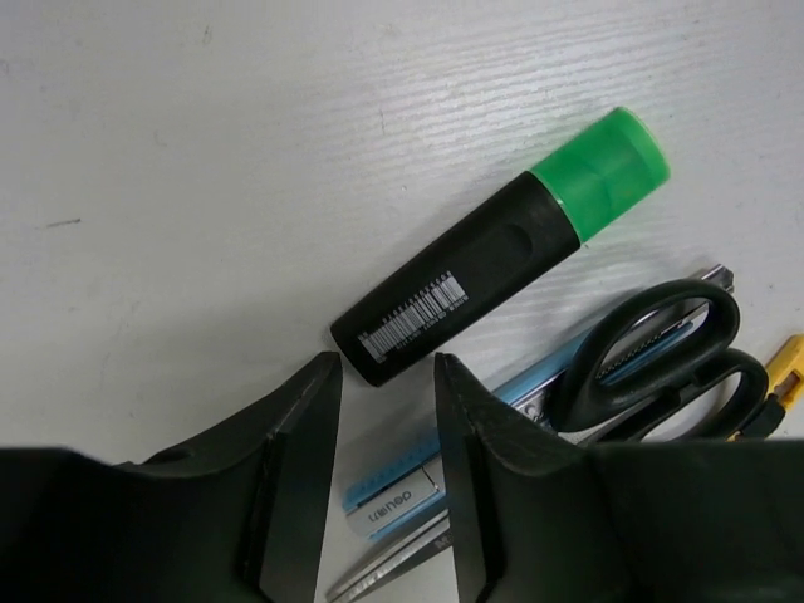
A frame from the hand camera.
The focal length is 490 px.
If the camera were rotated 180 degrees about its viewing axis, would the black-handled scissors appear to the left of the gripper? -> Yes
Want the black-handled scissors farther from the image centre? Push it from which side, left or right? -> Left
